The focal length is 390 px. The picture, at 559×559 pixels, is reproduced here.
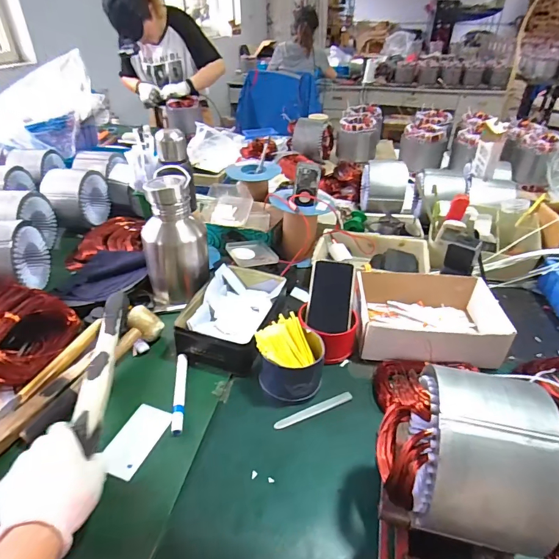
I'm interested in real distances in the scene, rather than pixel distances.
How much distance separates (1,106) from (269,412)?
1.379 m

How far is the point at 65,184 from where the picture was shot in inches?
40.66

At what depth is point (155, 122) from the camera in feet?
7.103

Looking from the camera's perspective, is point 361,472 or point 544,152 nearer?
point 361,472

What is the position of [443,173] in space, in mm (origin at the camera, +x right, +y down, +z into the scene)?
(497, -321, 1171)

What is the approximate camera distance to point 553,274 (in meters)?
0.815

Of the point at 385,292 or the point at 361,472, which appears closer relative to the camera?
the point at 361,472

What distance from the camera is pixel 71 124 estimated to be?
128.7cm

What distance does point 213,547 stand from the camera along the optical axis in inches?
16.92

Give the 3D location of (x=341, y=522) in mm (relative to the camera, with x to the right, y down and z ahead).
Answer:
(73, 286, 453)

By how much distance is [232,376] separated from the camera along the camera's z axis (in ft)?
2.089

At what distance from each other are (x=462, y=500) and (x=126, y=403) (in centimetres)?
49.2

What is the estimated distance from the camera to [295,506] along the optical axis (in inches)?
18.36

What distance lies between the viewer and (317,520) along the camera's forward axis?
0.454 metres

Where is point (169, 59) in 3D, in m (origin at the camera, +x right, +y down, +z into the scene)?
(-0.544, -1.086, 1.906)

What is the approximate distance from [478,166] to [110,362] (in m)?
1.040

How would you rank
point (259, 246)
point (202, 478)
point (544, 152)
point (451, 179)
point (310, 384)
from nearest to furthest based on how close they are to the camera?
point (202, 478) < point (310, 384) < point (259, 246) < point (451, 179) < point (544, 152)

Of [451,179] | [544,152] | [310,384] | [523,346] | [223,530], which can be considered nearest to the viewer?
[223,530]

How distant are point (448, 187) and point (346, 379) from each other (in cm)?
71.8

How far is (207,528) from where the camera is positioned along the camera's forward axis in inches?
17.44

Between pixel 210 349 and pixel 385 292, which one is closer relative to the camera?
pixel 210 349

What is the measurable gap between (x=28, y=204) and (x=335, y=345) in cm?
77.4

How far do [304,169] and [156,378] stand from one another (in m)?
0.544
